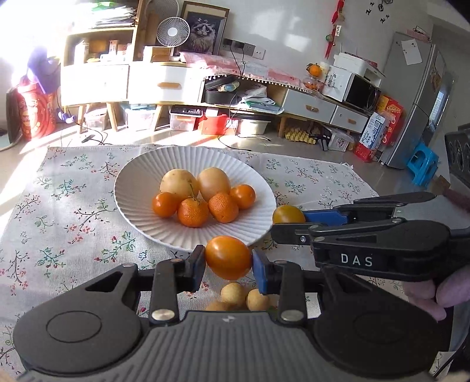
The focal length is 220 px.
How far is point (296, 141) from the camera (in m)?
1.214
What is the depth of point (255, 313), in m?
0.061
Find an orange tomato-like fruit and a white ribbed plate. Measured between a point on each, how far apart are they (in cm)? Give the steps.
Orange tomato-like fruit: pixel (243, 194), depth ≈ 21.5 cm
White ribbed plate: pixel (137, 182), depth ≈ 21.5 cm
Difference across the image ≈ 11.0 cm
Depth difference = 21.5 - 21.5 = 0.0 cm
Straight-line distance = √(difference across the image² + depth difference²) = √(11.0² + 0.0²) = 11.0 cm
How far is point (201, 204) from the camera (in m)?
0.198
